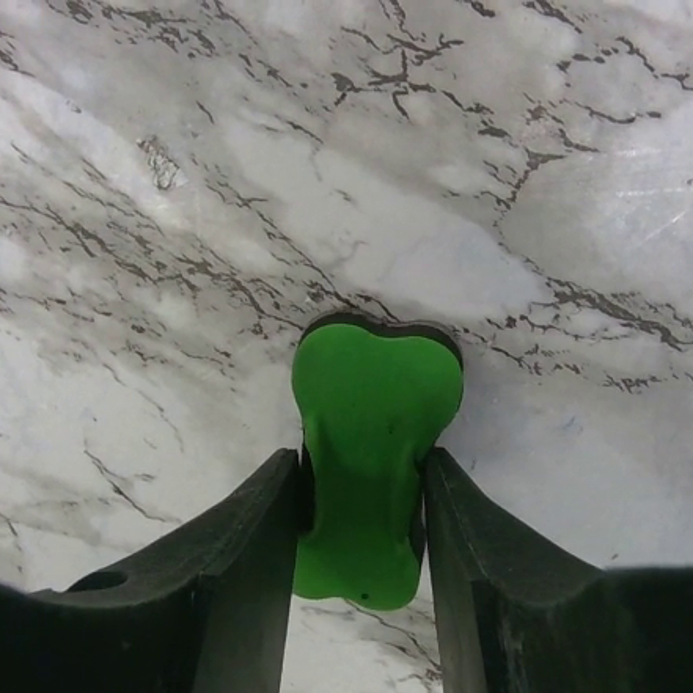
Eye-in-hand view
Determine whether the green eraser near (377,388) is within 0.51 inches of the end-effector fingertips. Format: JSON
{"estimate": false}
